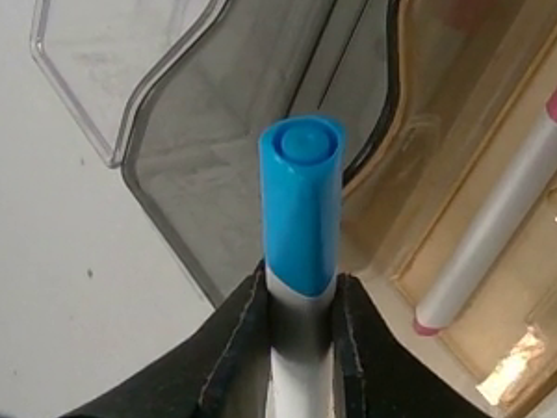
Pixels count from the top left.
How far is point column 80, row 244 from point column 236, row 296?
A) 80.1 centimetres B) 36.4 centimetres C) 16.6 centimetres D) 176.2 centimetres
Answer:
B) 36.4 centimetres
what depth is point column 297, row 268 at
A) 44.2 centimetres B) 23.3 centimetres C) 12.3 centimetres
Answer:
C) 12.3 centimetres
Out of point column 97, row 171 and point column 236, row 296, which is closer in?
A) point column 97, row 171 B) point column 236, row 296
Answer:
B) point column 236, row 296
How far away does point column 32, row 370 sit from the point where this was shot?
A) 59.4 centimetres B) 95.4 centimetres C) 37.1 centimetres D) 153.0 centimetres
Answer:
A) 59.4 centimetres
